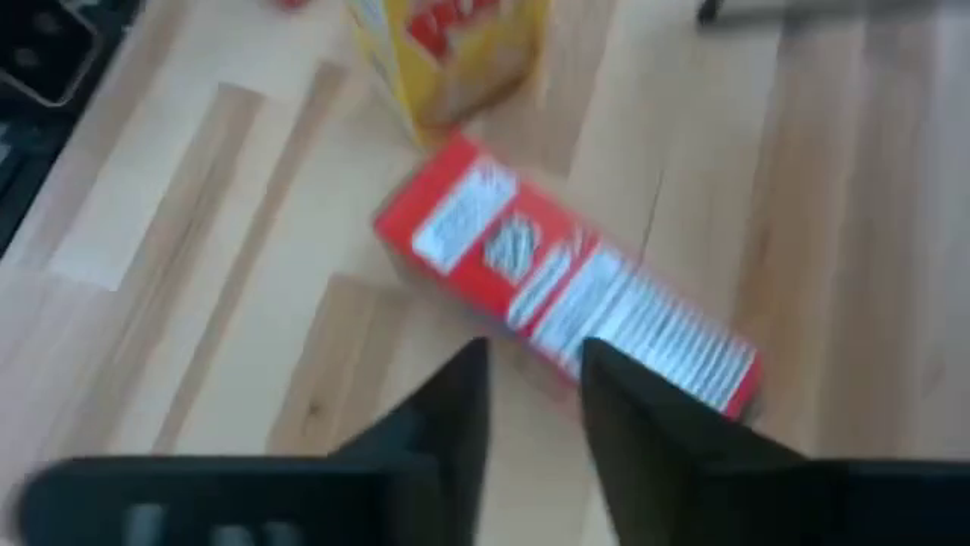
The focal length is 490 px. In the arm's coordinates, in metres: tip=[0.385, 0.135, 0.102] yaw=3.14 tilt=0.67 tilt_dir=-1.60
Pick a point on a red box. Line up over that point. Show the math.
Red box: pixel (517, 255)
Where the gripper would land: (510, 394)
Error right in the picture ≈ 0.001 m
Error up in the picture ≈ 0.044 m
Picture right, in the arm's axes = (cos(yaw), sin(yaw)) = (cos(3.14), sin(3.14)) = (-1.000, 0.002)
Picture up, in the arm's axes = (-sin(yaw), cos(yaw)) = (-0.002, -1.000)
Move = error right × picture right + error up × picture up = 0.001 × (-1.000, 0.002) + 0.044 × (-0.002, -1.000) = (-0.001, -0.044) m
Goal = tip + move = (0.385, 0.135) + (-0.001, -0.044) = (0.384, 0.091) m
Length of the move = √((-0.001)² + (-0.044)²) = 0.044 m
Lined up before moving (within 0.02 m)? 0.044 ≥ 0.02, so no
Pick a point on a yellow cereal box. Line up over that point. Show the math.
Yellow cereal box: pixel (449, 50)
Where the gripper would land: (510, 394)
Error right in the picture ≈ -0.024 m
Error up in the picture ≈ 0.119 m
Picture right, in the arm's axes = (cos(yaw), sin(yaw)) = (cos(3.14), sin(3.14)) = (-1.000, 0.002)
Picture up, in the arm's axes = (-sin(yaw), cos(yaw)) = (-0.002, -1.000)
Move = error right × picture right + error up × picture up = -0.024 × (-1.000, 0.002) + 0.119 × (-0.002, -1.000) = (0.024, -0.119) m
Goal = tip + move = (0.385, 0.135) + (0.024, -0.119) = (0.409, 0.016) m
Length of the move = √(0.024² + (-0.119)²) = 0.121 m
Lined up before moving (within 0.02 m)? 0.121 ≥ 0.02, so no
